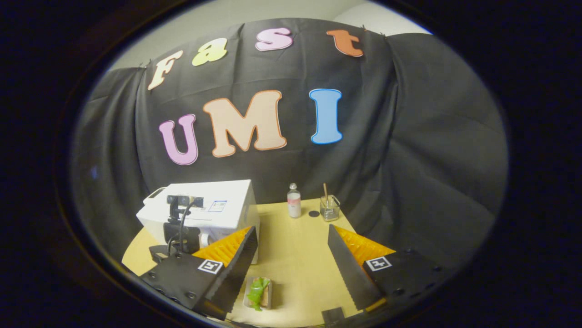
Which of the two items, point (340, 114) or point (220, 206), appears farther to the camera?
point (340, 114)

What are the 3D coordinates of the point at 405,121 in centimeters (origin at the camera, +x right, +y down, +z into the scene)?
(59.1, -27.0, 54.9)

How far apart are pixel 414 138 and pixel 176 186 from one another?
1.17 meters

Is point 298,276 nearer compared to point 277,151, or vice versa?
point 298,276

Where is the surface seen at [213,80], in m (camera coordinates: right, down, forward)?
(-0.379, -0.478, 0.506)

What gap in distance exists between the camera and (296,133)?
2.131ft

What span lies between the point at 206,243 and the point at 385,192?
926 millimetres

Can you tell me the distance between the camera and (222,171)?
0.69m

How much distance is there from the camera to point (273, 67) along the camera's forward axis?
51.6 cm

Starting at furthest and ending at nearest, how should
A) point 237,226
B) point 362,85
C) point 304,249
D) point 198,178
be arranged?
point 198,178
point 362,85
point 304,249
point 237,226

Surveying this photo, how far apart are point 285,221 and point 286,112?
0.56 m

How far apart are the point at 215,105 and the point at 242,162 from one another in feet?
1.14

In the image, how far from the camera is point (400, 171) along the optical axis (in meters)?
0.62

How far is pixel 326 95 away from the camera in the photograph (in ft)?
1.91

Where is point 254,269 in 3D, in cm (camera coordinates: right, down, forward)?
(-12.8, 40.2, 37.7)

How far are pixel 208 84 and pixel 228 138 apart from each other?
0.34m

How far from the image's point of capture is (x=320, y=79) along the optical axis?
1.819 ft

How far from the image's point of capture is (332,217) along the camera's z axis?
0.60 metres

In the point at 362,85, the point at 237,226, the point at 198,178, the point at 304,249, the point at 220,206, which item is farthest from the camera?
the point at 198,178

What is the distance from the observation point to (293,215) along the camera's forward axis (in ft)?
2.15

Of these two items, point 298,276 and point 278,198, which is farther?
point 278,198

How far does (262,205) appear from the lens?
779 mm

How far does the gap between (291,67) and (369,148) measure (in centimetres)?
61.1
